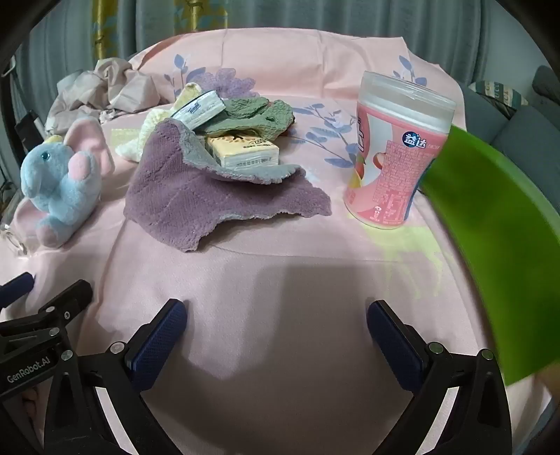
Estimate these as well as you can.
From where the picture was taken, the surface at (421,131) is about 8.7 centimetres away.
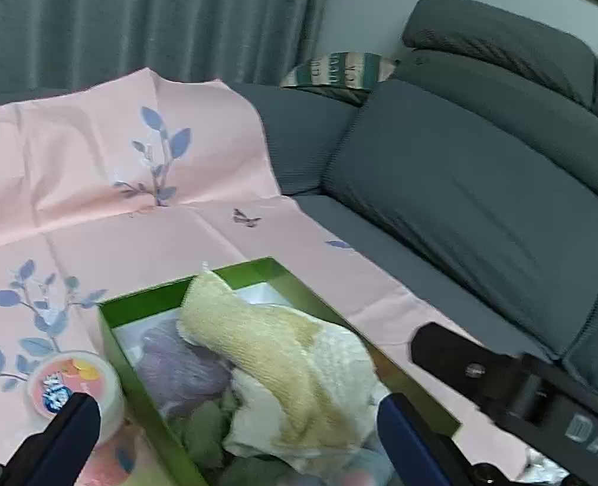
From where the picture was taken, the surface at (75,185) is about 50.6 centimetres away.
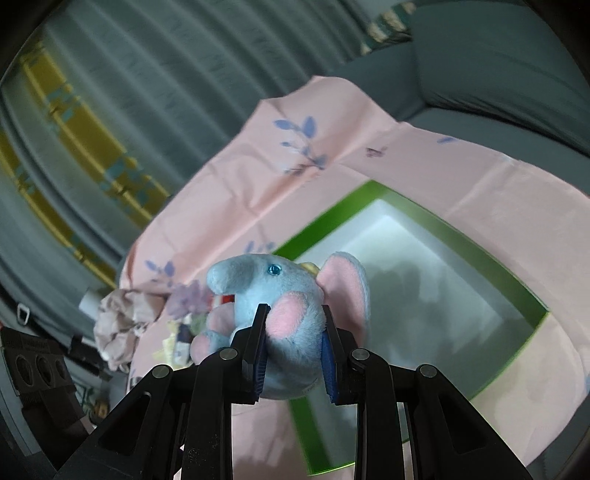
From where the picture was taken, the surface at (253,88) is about 81.3 centimetres away.
